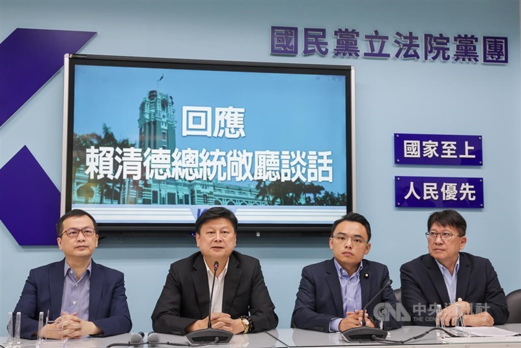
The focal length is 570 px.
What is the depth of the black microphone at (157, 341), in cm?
234.6
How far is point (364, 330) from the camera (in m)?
2.44
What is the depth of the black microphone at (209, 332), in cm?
237.9
